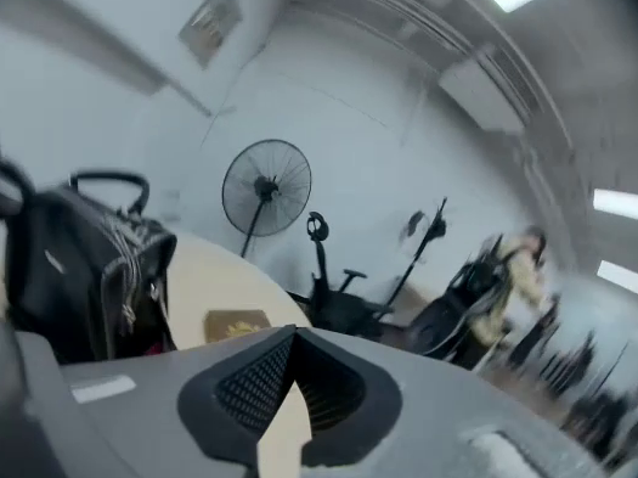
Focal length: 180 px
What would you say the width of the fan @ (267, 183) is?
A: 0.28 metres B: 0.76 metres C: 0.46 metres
B

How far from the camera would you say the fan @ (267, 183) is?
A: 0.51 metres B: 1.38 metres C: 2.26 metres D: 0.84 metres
B

